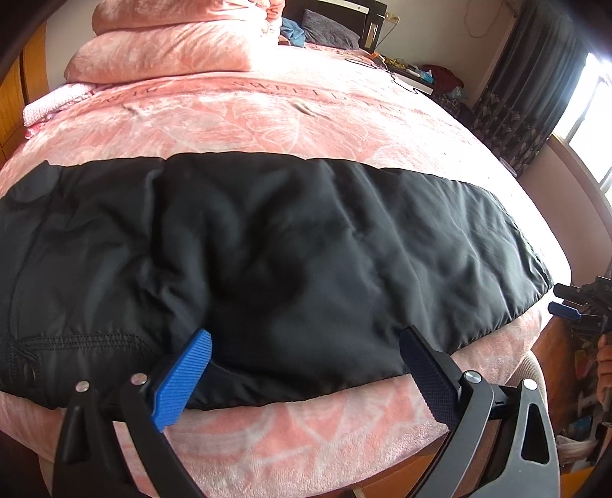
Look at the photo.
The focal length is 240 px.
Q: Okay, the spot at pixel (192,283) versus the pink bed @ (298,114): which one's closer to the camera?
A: The spot at pixel (192,283).
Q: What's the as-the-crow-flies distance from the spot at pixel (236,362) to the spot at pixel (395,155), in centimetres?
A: 34.3cm.
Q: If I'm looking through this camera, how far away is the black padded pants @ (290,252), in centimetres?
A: 13.1cm.
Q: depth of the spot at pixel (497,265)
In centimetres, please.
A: 19.5cm.
